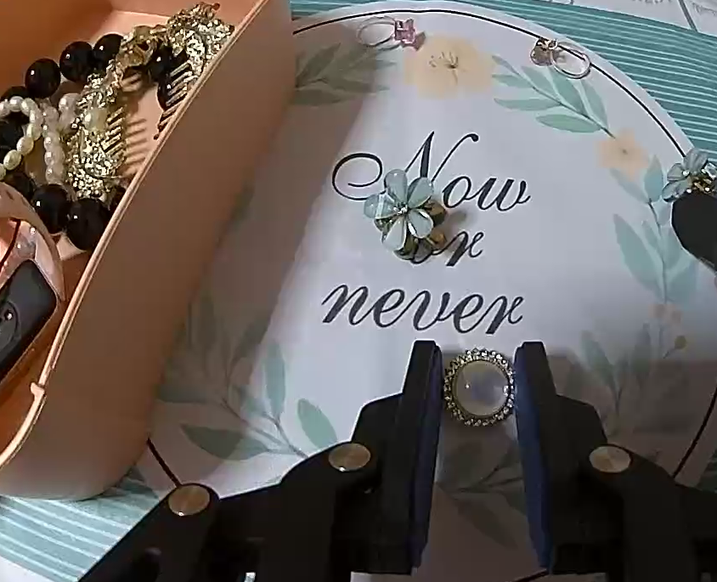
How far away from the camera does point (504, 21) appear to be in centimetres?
17.9

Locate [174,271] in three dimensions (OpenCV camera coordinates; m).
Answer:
(-0.048, -0.004, 0.130)

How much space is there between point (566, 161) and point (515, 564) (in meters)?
0.121

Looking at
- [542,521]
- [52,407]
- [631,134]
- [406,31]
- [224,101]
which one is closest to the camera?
[542,521]

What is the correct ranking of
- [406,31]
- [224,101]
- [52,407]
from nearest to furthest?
[52,407] < [224,101] < [406,31]

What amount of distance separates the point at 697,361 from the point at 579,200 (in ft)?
0.203

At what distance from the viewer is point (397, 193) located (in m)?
0.150

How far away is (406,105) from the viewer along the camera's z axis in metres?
0.165

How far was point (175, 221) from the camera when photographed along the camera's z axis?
0.404ft

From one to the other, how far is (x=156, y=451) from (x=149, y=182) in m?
0.069

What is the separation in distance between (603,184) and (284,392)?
11.5 centimetres

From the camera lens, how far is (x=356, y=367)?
13.5 cm

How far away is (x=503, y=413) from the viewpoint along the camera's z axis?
0.414 ft

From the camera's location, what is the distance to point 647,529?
0.183 feet

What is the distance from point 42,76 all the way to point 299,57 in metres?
0.102

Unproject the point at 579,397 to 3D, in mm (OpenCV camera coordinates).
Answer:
(57, 29, 128)

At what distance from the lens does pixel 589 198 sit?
5.85 inches

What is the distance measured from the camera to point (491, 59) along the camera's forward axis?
0.171 metres

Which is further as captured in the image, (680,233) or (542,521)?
(680,233)

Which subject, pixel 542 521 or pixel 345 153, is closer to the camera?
pixel 542 521

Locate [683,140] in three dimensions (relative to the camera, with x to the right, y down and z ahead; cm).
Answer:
(11.5, -5.3, 15.6)

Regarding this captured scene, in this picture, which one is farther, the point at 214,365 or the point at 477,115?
the point at 477,115

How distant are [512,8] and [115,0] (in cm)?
17.3
